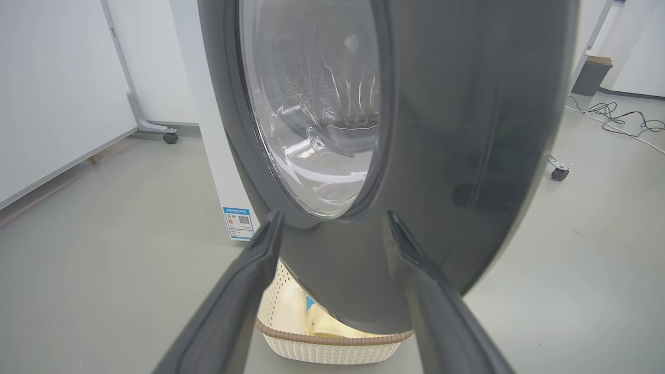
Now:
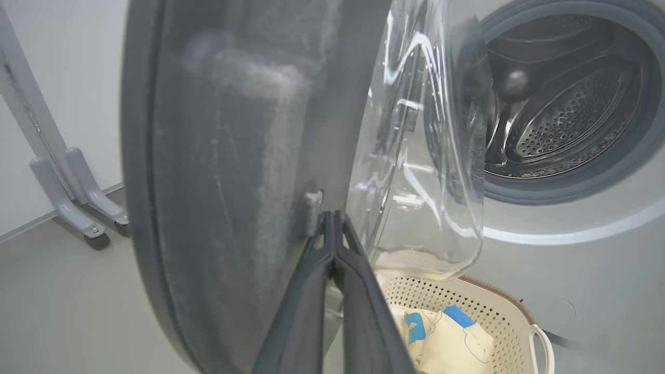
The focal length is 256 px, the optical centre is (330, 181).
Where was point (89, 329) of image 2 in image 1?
out of view
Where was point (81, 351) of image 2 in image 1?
out of view
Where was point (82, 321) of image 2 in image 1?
out of view
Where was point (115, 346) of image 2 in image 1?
out of view
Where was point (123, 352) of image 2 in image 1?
out of view
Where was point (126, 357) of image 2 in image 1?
out of view
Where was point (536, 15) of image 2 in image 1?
out of view
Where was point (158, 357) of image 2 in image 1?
out of view
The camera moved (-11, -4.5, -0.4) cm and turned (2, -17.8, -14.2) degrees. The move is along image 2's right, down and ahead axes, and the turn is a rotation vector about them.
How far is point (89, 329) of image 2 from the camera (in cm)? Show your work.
Match in image 1: out of view, so can't triangulate
Depth ≈ 50.0 cm
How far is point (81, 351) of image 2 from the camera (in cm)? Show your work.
Match in image 1: out of view, so can't triangulate
Depth ≈ 46.6 cm
